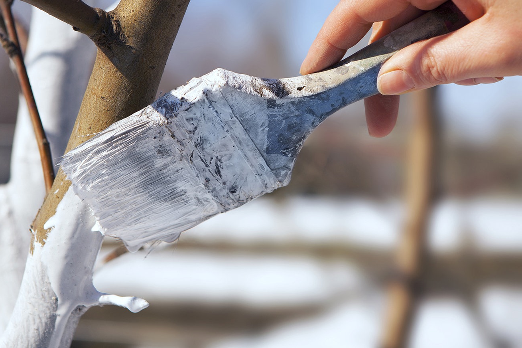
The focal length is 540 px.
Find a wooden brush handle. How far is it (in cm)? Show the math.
Pixel: (371, 62)
Edges: (294, 95), (458, 10)
Size in the image = sqrt((458 - 294)**2 + (95 - 10)**2) = 185 px
True size ~ 8.5 cm
Depth = focal length * true size / size in the image = 540 * 8.5 / 185 = 24.8 cm
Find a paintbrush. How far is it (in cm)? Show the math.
Pixel: (221, 139)
Edges: (89, 204), (465, 20)
Size in the image = sqrt((465 - 89)**2 + (204 - 20)**2) = 419 px
True size ~ 18.1 cm
Depth = focal length * true size / size in the image = 540 * 18.1 / 419 = 23.3 cm
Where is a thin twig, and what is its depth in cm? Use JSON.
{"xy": [25, 88], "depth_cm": 30.8}
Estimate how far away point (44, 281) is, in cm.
24.5
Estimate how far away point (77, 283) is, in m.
0.248
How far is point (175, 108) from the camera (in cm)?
22.0
